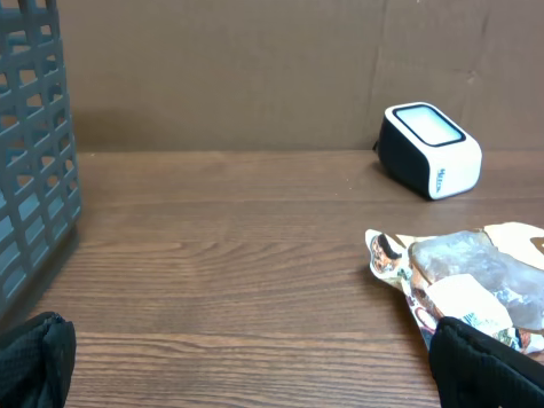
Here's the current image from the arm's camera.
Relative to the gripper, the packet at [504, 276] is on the right.
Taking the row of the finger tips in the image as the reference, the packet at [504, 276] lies above it.
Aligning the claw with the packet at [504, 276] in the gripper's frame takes 0.213 m to the right and 0.115 m down.
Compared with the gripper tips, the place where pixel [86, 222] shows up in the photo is higher.
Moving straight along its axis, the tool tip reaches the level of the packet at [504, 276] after 0.175 m.
